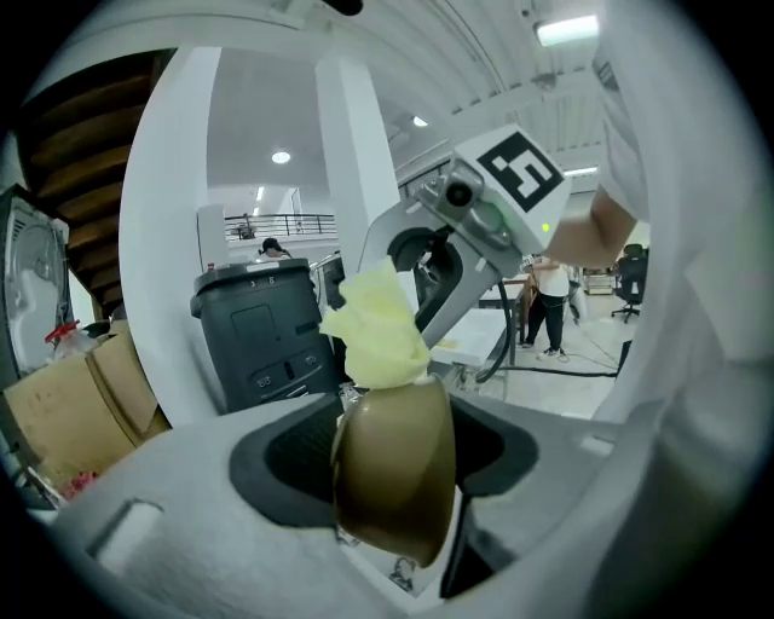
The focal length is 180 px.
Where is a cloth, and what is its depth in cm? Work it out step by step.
Pixel: (379, 333)
Edges: (345, 344), (413, 314)
Apparent size = sqrt((413 - 345)^2 + (344 - 314)^2) = 74 px
Actual size: about 3.7 cm
Depth = focal length * actual size / apparent size = 180 * 3.7 / 74 = 9.0 cm
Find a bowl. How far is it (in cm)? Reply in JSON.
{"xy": [390, 467], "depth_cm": 7.3}
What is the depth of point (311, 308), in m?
0.861
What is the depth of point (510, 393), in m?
1.460
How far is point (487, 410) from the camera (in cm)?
7.4
